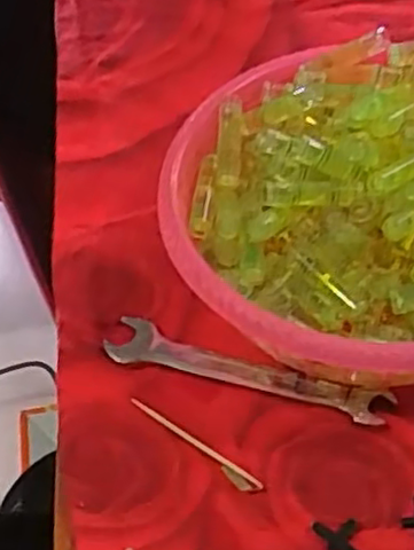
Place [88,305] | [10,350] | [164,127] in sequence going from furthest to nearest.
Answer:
[10,350], [164,127], [88,305]

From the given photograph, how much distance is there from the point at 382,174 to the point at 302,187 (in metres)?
0.032

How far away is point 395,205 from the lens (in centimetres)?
31.5

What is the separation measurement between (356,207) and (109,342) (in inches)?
4.51

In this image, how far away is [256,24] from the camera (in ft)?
1.534

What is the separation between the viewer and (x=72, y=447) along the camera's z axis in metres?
0.294

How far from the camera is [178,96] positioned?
42.6cm

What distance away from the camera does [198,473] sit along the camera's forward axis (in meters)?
0.285

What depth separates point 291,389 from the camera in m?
0.313

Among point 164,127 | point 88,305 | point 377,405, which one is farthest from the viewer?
point 164,127

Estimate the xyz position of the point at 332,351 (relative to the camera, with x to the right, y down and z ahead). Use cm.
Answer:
(4.3, 2.6, 26.8)

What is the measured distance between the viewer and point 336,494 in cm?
28.2

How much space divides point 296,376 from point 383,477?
5.4 cm

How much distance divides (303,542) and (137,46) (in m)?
0.299

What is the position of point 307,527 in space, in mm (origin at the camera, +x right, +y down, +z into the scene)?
(36, 91, 276)

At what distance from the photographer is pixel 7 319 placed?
0.969m

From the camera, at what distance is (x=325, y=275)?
0.317m

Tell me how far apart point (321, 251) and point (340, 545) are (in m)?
0.113

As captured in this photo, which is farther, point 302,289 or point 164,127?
point 164,127

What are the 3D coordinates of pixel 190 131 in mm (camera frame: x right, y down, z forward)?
(-7, -60, 341)

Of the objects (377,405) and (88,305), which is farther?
(88,305)

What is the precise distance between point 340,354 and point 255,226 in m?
0.070

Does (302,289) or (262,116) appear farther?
(262,116)
